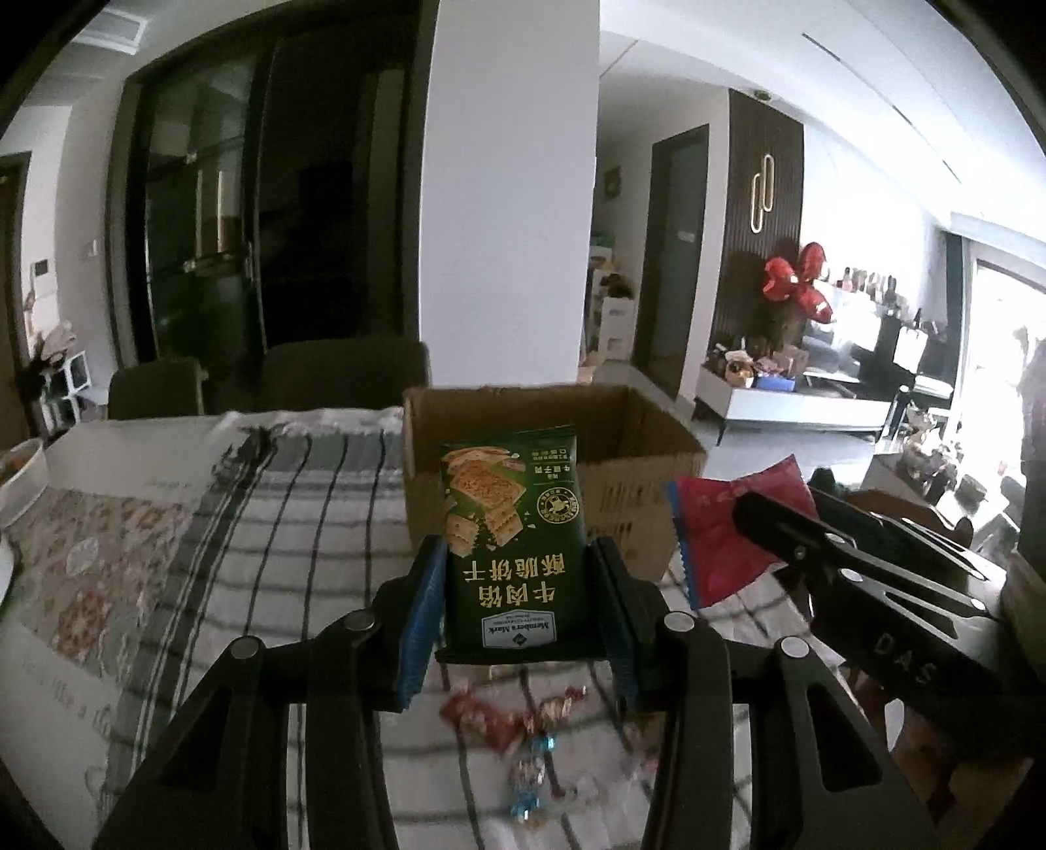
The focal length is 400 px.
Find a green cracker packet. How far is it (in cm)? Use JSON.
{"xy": [514, 532], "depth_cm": 11.9}
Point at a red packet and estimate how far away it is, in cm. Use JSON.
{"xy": [724, 561], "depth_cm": 14.2}
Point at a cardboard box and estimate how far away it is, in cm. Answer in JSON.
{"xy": [633, 446], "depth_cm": 40.5}
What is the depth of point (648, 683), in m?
0.065
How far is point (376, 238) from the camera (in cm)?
130.4
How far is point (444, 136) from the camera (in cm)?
102.8
